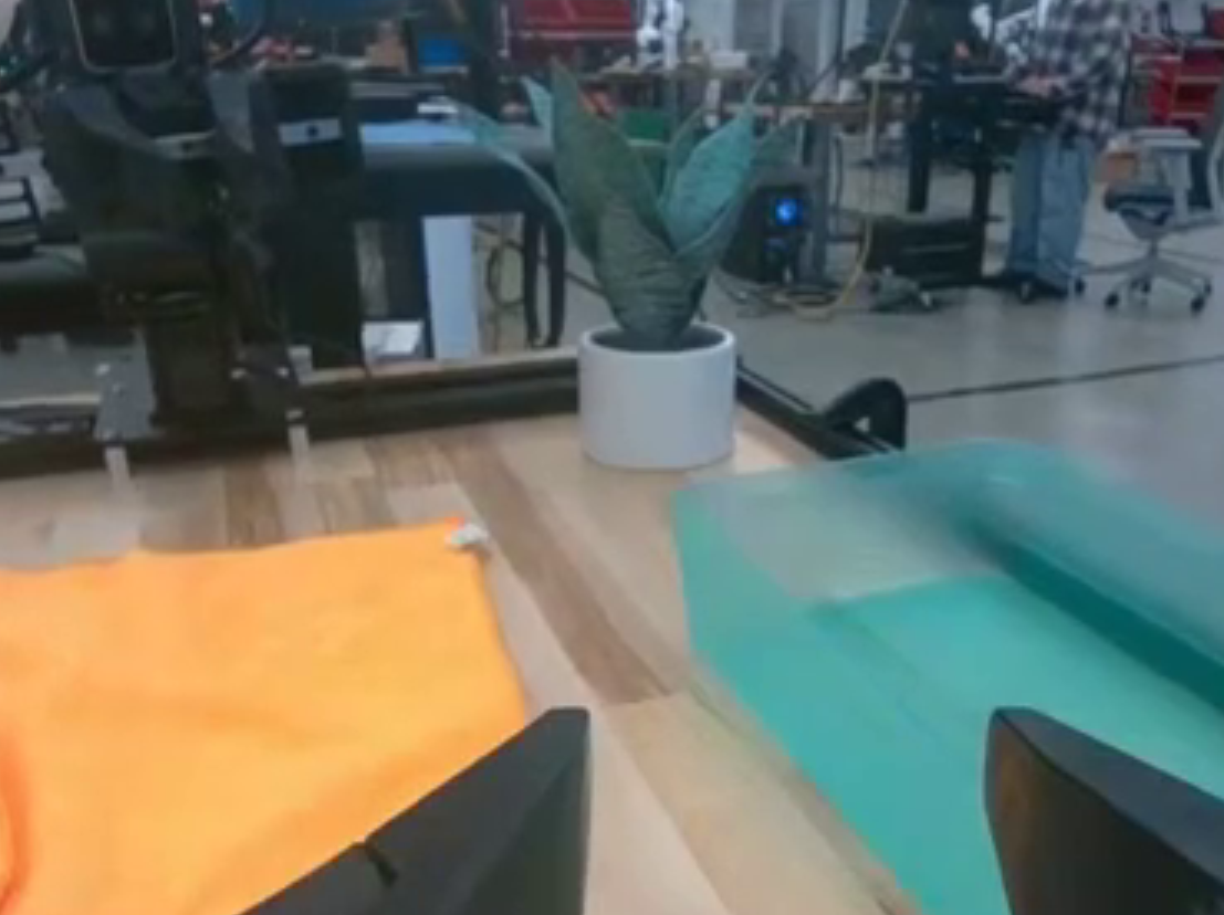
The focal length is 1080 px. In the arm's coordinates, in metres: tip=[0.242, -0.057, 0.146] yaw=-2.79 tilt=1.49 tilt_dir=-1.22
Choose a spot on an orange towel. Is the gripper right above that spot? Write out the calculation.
Orange towel: pixel (58, 740)
Going straight down, the gripper lands: below the picture
Gap right in the picture ≈ -0.239 m
Gap up in the picture ≈ 0.241 m
Picture right, in the arm's axes = (cos(yaw), sin(yaw)) = (cos(-2.79), sin(-2.79)) = (-0.939, -0.344)
Picture up, in the arm's axes = (-sin(yaw), cos(yaw)) = (0.344, -0.939)
Move = gap right · picture right + gap up · picture up = -0.239 · (-0.939, -0.344) + 0.241 · (0.344, -0.939) = (0.307, -0.144) m
New position = tip + move = (0.242, -0.057) + (0.307, -0.144) = (0.549, -0.201) m
Distance to move = √(0.307² + (-0.144)²) = 0.339 m
Lined up (within 0.02 m)? 0.339 ≥ 0.02, so no
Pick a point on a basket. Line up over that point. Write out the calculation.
Basket: pixel (1116, 671)
Going straight down, the gripper lands: below the picture
Gap right in the picture ≈ 0.177 m
Gap up in the picture ≈ 0.299 m
Picture right, in the arm's axes = (cos(yaw), sin(yaw)) = (cos(-2.79), sin(-2.79)) = (-0.939, -0.344)
Picture up, in the arm's axes = (-sin(yaw), cos(yaw)) = (0.344, -0.939)
Move = gap right · picture right + gap up · picture up = 0.177 · (-0.939, -0.344) + 0.299 · (0.344, -0.939) = (-0.063, -0.342) m
New position = tip + move = (0.242, -0.057) + (-0.063, -0.342) = (0.179, -0.399) m
Distance to move = √((-0.063)² + (-0.342)²) = 0.348 m
Lined up before moving (within 0.02 m)? 0.348 ≥ 0.02, so no
